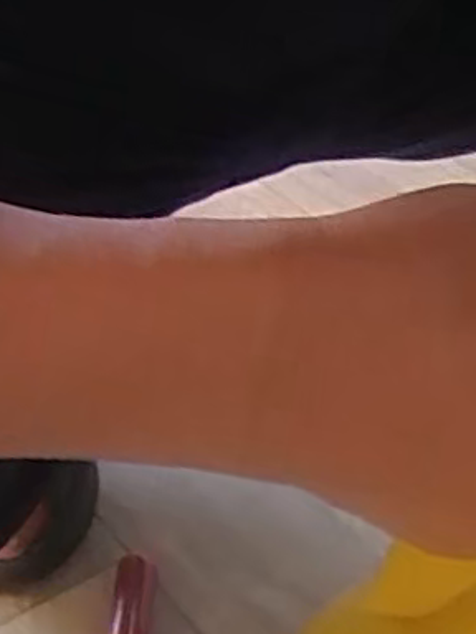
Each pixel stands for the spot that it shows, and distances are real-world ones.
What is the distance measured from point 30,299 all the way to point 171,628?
44.6 centimetres

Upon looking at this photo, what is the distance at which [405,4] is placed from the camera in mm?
442

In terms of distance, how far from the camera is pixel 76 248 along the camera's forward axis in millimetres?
195

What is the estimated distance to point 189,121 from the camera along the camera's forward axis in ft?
1.442

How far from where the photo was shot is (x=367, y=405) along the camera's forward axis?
7.39 inches

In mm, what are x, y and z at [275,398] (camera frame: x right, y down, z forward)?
(7, 16, 187)

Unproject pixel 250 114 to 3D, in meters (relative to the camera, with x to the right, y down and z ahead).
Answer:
(0.005, -0.091, 0.451)

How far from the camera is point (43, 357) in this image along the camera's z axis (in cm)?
19.0

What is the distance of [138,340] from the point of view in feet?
0.615

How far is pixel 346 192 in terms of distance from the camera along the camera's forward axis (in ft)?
3.425

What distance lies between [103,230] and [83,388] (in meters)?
0.032

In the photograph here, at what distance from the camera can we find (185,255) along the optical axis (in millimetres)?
188

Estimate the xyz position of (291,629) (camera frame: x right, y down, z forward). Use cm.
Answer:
(3.4, 19.9, 60.6)

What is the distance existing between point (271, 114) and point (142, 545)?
320mm

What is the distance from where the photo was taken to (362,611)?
0.346 metres
